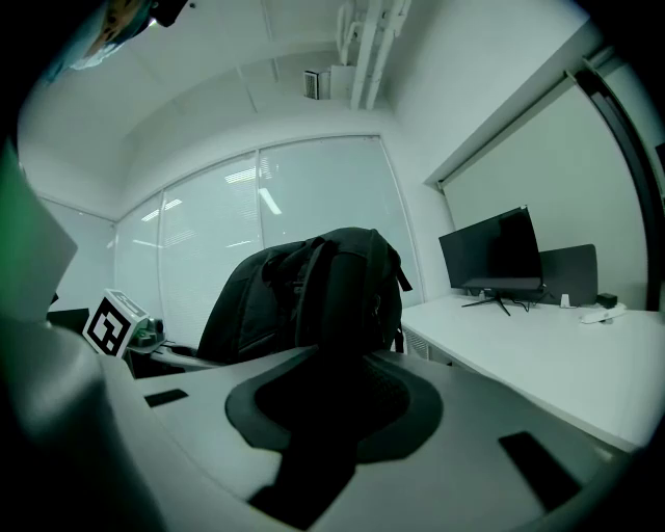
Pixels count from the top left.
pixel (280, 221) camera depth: 119.1 cm.
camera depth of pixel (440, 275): 121.5 cm.
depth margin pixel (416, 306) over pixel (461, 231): 35.9 cm.
